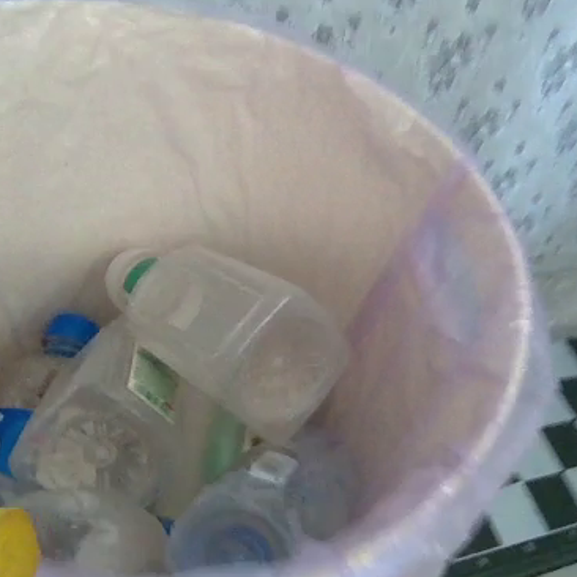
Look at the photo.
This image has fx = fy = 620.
Looking through the camera, the blue-capped bottle near (68, 331) is about 36.8 cm away.
To line the gripper up with the bin near (13, 137), it should move 15.4 cm left and 2.0 cm up.
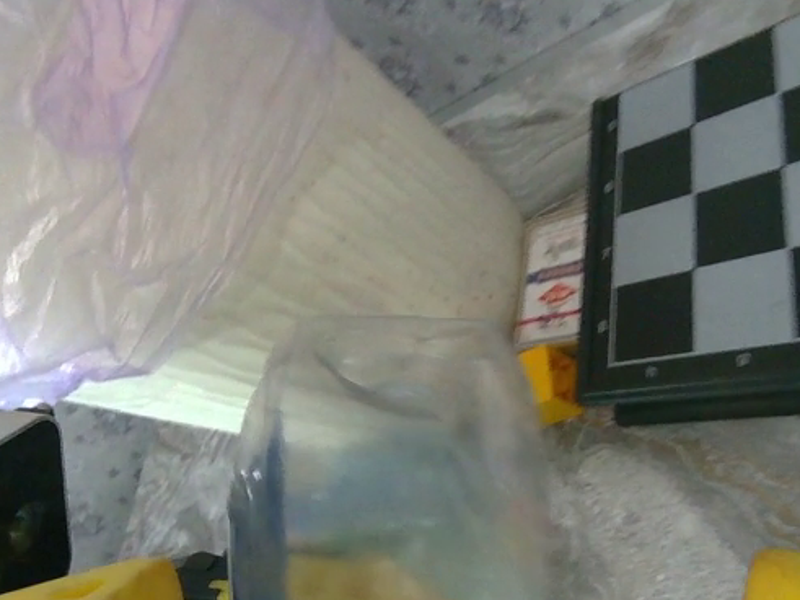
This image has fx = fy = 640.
Looking through the camera, the yellow cube near (549, 369) is about 33.3 cm away.
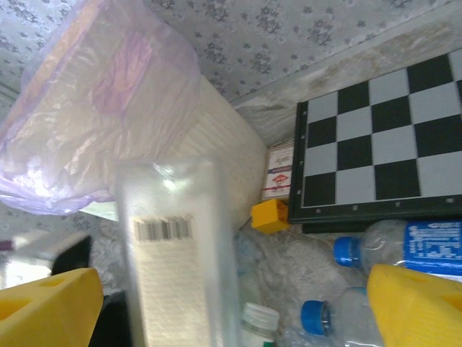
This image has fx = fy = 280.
Looking through the camera, the blue-capped bottle near (421, 246) is about 22.2 cm away.
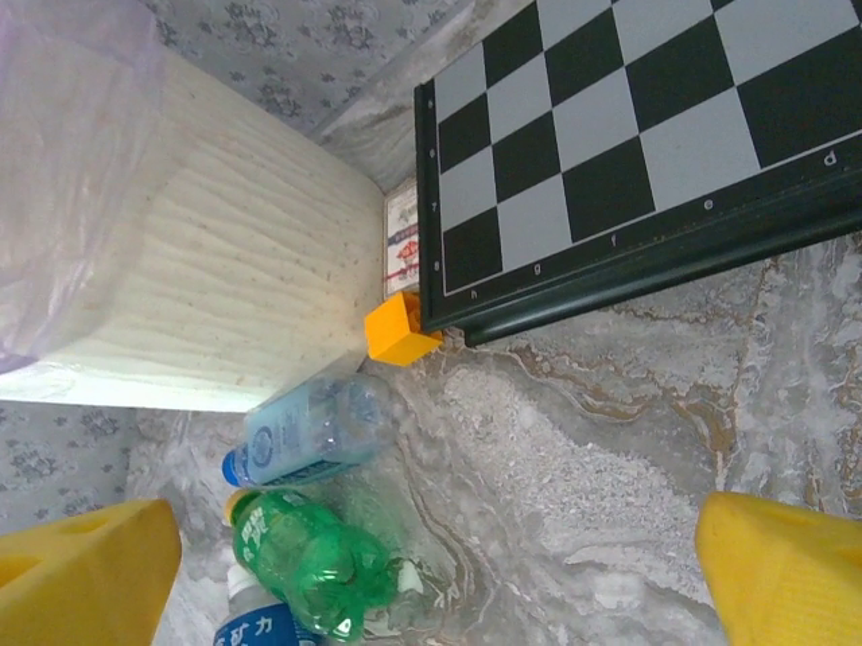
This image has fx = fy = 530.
Looking through the camera, the blue-labelled bottle near (337, 420) is about 32.2 cm away.
